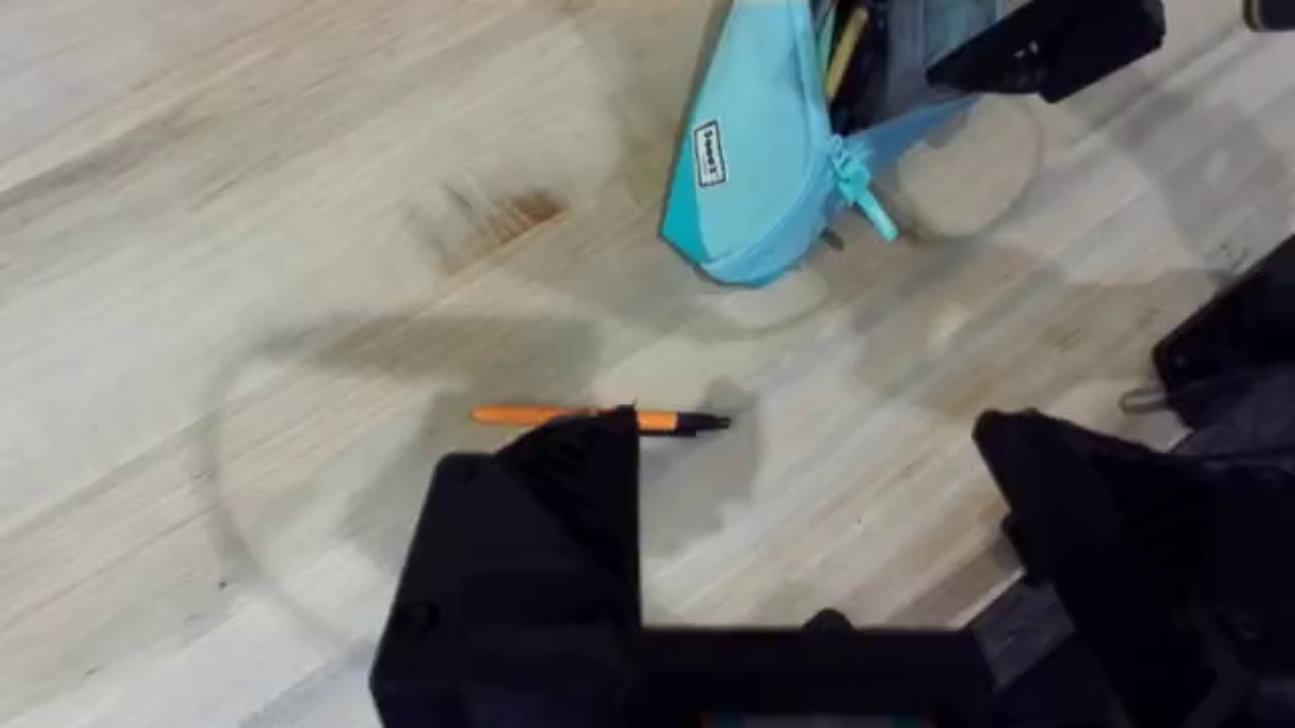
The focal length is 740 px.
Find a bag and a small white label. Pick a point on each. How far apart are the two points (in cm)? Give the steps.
Bag: pixel (771, 172), depth: about 37.2 cm
Small white label: pixel (709, 148), depth: about 40.0 cm
Offset across the image: about 3.6 cm
Depth offset = 40.0 - 37.2 = 2.8 cm
Distance = sqrt(offset across the image^2 + depth offset^2) = sqrt(3.6^2 + 2.8^2) = 4.6 cm
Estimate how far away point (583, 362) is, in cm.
41.8
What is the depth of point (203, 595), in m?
0.37
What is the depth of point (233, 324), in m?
0.37
